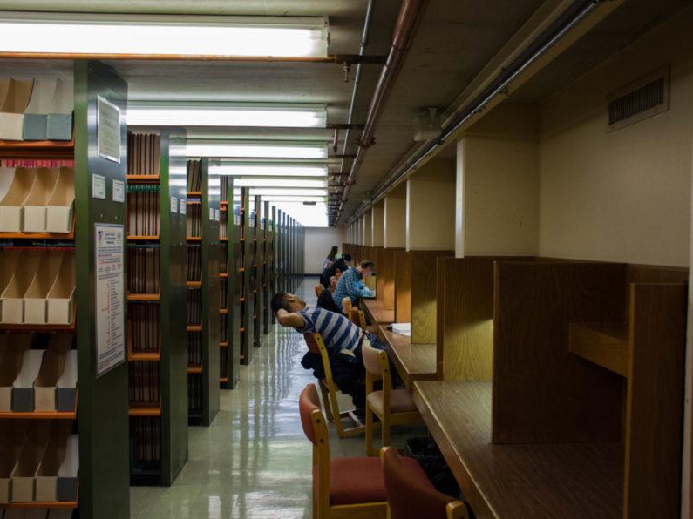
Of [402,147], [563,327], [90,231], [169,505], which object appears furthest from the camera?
[402,147]

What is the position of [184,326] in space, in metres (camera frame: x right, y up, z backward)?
(-1.19, -0.50, -4.22)

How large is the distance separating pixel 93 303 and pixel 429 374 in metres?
1.92

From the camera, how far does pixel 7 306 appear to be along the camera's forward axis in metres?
2.70

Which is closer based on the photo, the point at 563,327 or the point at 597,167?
the point at 563,327

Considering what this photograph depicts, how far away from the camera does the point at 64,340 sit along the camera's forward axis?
2.86 metres

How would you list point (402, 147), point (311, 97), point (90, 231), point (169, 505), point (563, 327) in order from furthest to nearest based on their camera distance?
point (402, 147)
point (311, 97)
point (169, 505)
point (90, 231)
point (563, 327)

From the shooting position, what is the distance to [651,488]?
1.41m

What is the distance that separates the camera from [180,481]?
3890 mm

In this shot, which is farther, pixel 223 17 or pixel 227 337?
pixel 227 337

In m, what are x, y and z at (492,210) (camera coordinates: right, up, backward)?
(0.96, 0.32, -3.74)

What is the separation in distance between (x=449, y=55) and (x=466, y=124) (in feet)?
1.66

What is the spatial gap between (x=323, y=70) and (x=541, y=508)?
9.25ft

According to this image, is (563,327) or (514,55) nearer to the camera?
(563,327)

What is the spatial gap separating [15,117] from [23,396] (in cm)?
132

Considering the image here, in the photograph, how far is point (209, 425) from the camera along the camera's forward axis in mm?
5075

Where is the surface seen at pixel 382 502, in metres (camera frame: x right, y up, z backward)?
(0.16, -1.06, -2.48)

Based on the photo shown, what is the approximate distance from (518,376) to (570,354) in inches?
8.9

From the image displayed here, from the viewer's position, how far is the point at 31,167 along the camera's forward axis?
113 inches

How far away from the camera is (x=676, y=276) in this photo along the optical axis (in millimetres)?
1982

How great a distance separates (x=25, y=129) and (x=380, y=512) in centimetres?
239

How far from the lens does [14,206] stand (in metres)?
2.71

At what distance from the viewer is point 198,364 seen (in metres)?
5.08
